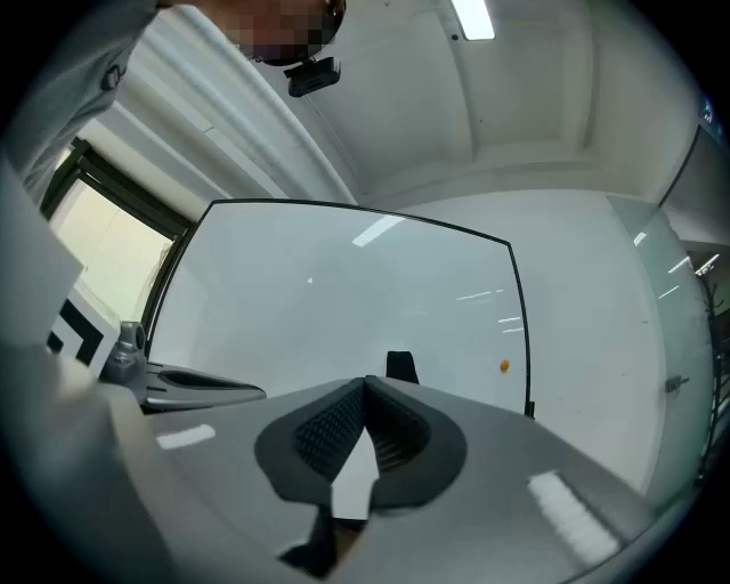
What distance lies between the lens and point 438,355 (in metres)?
0.39

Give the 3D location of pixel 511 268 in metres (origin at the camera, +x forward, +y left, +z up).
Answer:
(0.527, -0.539, 0.080)

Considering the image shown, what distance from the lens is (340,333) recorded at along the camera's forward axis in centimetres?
38.9

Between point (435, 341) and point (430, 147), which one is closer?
point (435, 341)

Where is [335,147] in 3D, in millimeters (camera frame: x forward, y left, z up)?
(1400, 302, 1406)

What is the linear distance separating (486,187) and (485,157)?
50.0 centimetres

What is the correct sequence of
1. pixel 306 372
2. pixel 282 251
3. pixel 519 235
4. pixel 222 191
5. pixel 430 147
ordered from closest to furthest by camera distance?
pixel 306 372 → pixel 282 251 → pixel 222 191 → pixel 519 235 → pixel 430 147

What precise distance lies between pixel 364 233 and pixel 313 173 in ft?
1.60

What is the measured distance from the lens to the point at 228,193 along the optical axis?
2.409ft

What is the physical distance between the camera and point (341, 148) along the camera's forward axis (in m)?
1.43

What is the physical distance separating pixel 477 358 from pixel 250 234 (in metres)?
0.75

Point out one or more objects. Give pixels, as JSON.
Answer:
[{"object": "bright window", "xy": [96, 233]}]

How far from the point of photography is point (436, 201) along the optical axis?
1.37m

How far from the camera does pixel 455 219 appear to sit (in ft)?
3.87

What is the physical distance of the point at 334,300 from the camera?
0.42m

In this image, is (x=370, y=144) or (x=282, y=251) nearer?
(x=282, y=251)

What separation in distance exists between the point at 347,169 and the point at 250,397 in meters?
2.08

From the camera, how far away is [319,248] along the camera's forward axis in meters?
0.46
